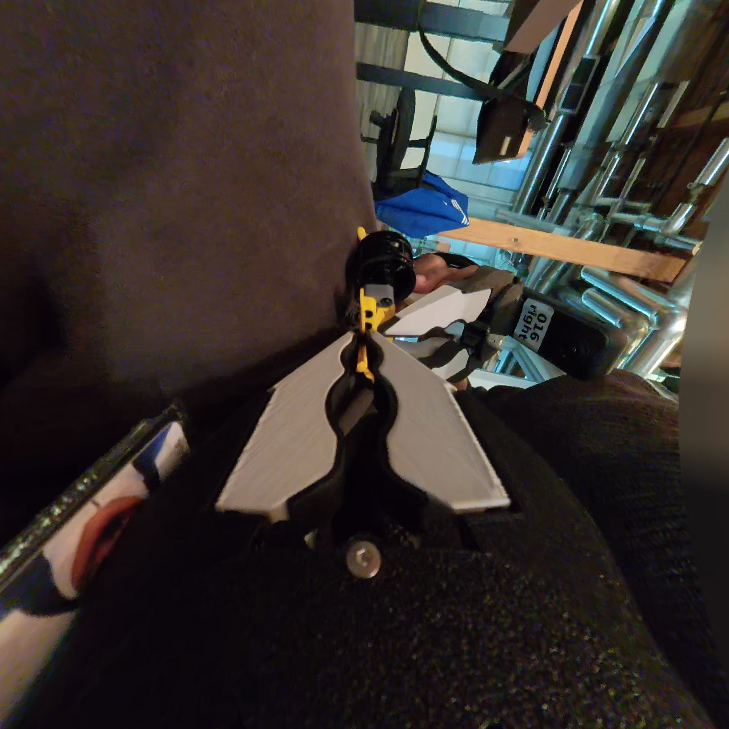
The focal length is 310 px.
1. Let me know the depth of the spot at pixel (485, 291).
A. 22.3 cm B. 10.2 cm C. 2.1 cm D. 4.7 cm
A
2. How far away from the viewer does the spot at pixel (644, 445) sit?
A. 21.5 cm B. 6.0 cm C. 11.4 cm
A
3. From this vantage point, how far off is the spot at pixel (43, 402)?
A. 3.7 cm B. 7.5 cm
B
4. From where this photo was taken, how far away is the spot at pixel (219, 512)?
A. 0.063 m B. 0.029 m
A
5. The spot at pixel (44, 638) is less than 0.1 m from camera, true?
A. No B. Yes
B
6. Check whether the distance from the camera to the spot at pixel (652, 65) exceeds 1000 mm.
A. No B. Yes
B
